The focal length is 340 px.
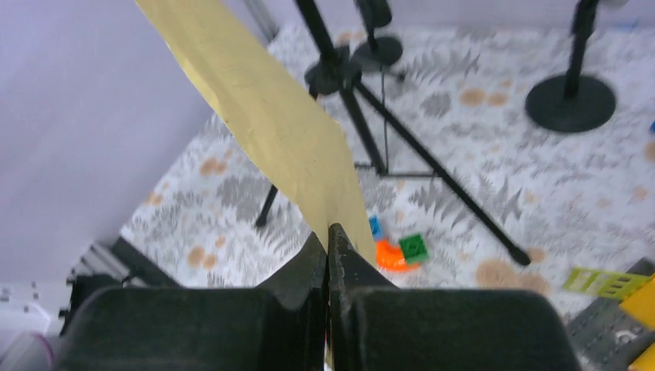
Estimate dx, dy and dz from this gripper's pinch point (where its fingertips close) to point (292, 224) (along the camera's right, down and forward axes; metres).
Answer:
(-0.065, 0.043, 0.431)

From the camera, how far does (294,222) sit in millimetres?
581

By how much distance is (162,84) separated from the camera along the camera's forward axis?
79.0cm

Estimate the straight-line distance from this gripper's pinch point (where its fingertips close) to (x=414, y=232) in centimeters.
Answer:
36.4

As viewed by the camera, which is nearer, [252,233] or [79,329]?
[79,329]

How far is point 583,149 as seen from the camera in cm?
45.7

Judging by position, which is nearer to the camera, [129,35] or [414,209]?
[414,209]

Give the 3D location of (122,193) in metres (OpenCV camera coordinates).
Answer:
(-0.493, 0.010, 0.785)

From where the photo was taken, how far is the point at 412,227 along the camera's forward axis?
19.41 inches

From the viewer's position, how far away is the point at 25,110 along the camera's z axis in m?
0.61

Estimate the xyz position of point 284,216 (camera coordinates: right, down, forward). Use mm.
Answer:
(-82, 47, 596)

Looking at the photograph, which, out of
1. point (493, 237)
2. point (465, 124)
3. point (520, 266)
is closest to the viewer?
point (520, 266)

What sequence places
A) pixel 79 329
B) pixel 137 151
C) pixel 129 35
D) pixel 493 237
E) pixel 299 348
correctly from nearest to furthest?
pixel 79 329, pixel 299 348, pixel 493 237, pixel 129 35, pixel 137 151

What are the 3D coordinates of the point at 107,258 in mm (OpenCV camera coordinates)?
(-486, 151, 721)

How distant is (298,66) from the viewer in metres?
0.83

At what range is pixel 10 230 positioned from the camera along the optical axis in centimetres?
64.2

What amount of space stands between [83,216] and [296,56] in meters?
0.62

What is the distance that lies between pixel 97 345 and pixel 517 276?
46.3 centimetres

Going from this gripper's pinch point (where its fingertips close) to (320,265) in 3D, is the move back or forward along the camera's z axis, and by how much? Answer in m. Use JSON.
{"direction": "back", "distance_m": 0.054}

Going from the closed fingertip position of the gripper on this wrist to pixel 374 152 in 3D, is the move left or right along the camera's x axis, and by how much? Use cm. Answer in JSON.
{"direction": "right", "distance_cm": 6.6}

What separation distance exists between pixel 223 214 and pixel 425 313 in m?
0.66

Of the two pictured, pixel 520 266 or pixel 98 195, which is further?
pixel 98 195

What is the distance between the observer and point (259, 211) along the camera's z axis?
0.62 metres

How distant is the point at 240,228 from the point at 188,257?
0.12m

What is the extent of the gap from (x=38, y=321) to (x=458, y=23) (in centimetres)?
86.0

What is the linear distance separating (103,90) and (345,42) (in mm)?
546

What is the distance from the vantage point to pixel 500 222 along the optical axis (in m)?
0.45
